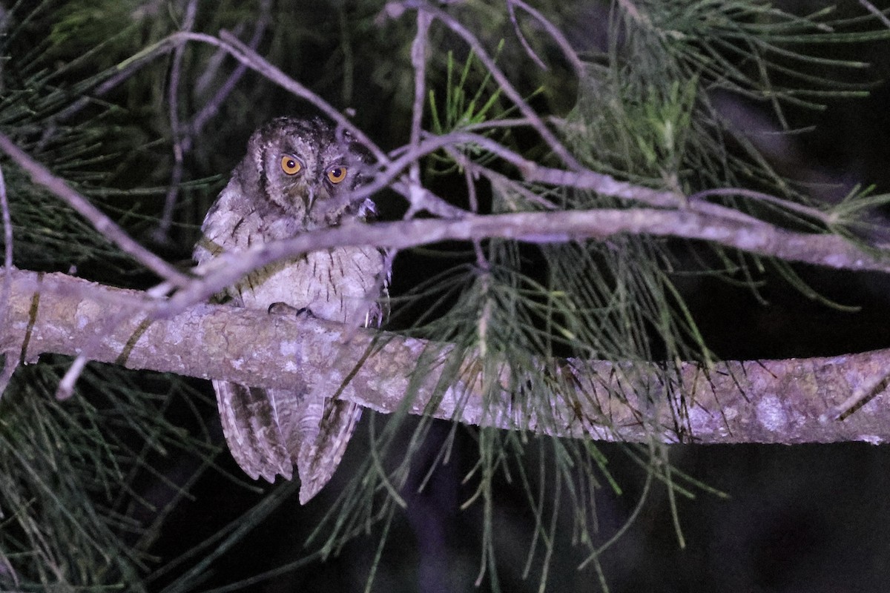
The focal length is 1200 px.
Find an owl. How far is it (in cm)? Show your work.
Position in the image: (308, 283)
Edge pixels: (298, 120), (301, 502)
Size in pixels = √((301 - 298)² + (502 - 120)²) = 382 px
Actual size ≈ 20.0 cm
Depth = focal length × actual size / size in pixels = 1200 × 20.0 / 382 = 62.8 cm
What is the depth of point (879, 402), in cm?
46.0
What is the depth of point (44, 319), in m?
0.505
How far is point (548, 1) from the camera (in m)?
0.539
